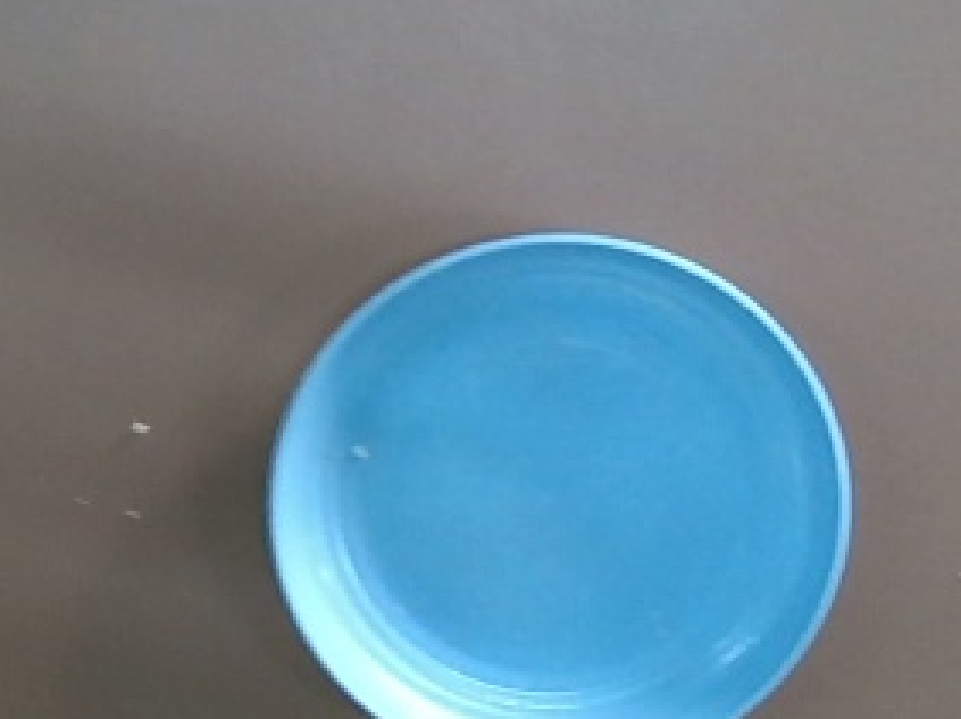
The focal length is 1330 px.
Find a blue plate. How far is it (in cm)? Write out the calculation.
Position in the image: (563, 495)
Endpoints: (270, 506), (850, 506)
Size in the image = 850 - 270 = 580 px
Physical size ~ 19.9 cm
Depth = focal length * physical size / size in the image = 1330 * 19.9 / 580 = 45.6 cm
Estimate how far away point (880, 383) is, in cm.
46.3
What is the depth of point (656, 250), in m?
0.434
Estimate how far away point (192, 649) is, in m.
0.505
